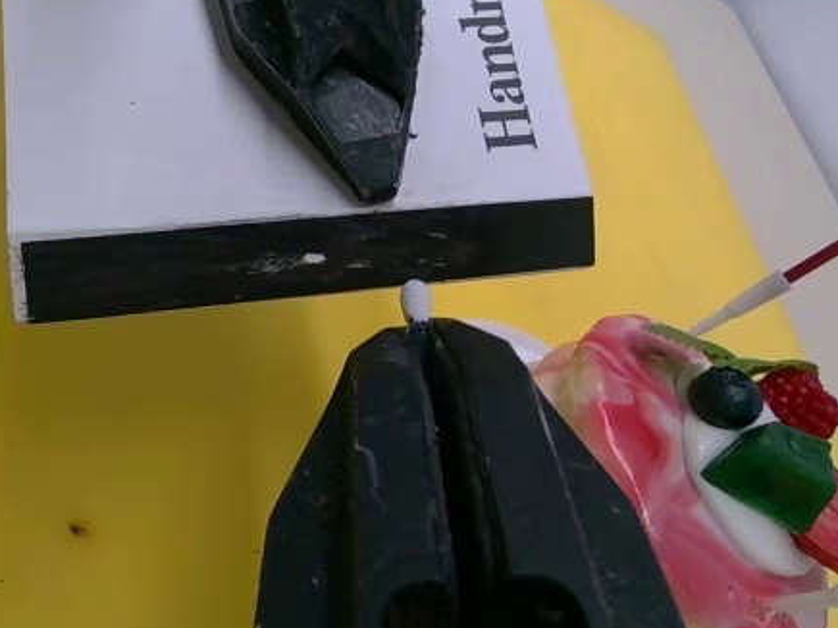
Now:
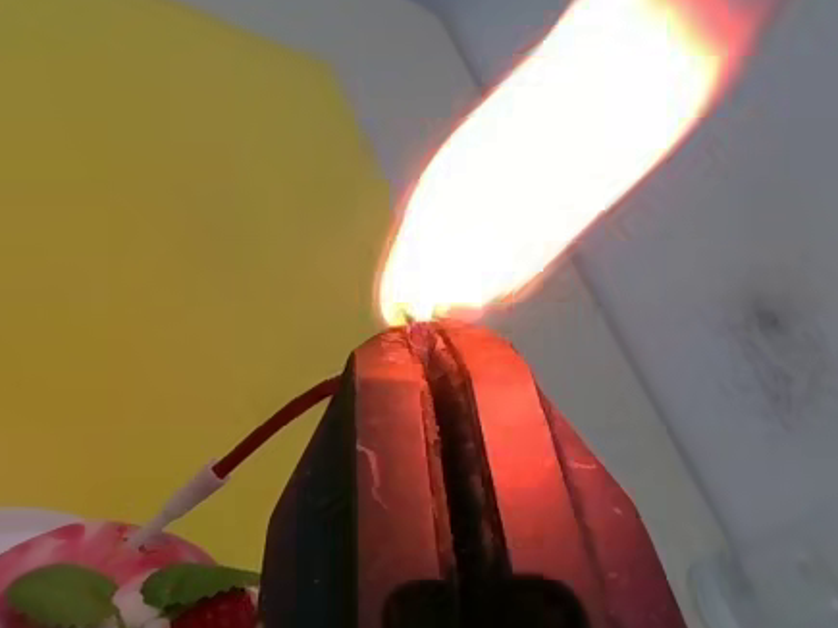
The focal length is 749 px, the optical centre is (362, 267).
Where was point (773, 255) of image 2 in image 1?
out of view
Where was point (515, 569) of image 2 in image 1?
on the gripper
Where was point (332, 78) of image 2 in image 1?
[667, 46]
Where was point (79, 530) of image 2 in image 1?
[649, 316]
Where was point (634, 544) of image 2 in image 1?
on the gripper
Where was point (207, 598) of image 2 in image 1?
[783, 369]
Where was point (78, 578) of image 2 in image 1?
[679, 337]
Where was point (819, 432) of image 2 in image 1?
out of view
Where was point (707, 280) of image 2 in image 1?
out of view
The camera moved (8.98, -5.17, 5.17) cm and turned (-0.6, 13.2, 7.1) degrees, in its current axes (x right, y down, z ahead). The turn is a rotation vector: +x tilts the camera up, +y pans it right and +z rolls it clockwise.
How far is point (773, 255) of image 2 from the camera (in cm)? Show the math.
Same point in image 1: out of view, so can't triangulate
Depth ≈ 56.9 cm
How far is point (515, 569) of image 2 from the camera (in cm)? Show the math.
Same point in image 1: it moves with the camera, so can't triangulate
Depth ≈ 5.9 cm
